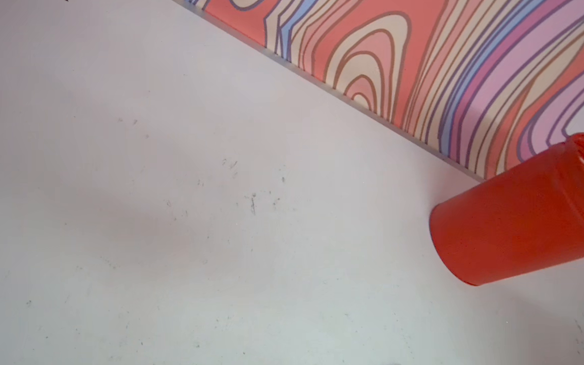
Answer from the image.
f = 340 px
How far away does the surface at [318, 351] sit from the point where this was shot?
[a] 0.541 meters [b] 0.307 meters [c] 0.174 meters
b
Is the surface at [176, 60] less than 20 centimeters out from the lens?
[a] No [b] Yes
a
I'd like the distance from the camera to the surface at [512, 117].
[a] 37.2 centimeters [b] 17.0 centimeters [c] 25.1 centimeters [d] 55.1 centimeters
d
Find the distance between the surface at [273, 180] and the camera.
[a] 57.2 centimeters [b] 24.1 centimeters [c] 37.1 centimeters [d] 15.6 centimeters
c
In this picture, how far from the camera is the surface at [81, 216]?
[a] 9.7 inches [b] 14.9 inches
a
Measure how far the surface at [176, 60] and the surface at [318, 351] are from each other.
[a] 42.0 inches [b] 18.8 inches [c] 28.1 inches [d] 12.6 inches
d
